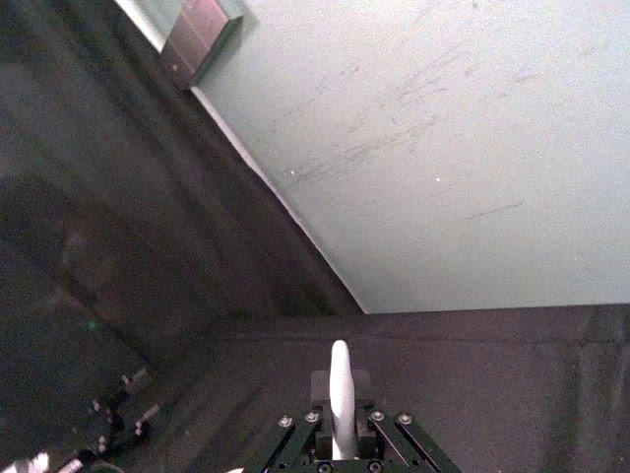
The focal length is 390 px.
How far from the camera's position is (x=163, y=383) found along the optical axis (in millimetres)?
819

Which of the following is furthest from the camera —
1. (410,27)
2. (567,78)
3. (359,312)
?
(359,312)

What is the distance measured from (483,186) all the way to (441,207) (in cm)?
9.4

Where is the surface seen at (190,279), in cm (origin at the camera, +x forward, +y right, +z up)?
(97.0, -31.0, -10.6)

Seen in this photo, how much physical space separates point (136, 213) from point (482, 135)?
0.757m

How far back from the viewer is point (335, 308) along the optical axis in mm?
1044

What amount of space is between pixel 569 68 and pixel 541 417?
1.432ft

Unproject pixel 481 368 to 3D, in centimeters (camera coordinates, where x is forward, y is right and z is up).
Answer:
(34.3, 14.9, -11.7)

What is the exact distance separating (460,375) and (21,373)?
87.7 cm

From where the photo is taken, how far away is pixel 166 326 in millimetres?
951

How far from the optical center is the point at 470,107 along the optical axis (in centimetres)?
59.1

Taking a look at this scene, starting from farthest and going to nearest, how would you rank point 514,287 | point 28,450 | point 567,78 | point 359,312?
1. point 359,312
2. point 28,450
3. point 514,287
4. point 567,78

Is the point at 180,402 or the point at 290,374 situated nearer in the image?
the point at 290,374

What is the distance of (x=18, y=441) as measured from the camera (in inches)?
31.11

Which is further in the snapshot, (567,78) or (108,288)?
(108,288)

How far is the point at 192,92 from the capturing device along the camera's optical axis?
924 millimetres

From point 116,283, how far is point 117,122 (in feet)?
1.219

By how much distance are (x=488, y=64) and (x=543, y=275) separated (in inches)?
15.24

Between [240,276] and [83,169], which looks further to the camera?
[240,276]

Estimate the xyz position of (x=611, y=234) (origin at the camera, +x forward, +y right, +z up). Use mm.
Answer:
(586, 454, 5)

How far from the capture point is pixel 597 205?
0.572 meters

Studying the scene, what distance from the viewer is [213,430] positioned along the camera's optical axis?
0.534 m

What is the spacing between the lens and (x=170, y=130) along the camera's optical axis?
0.920m
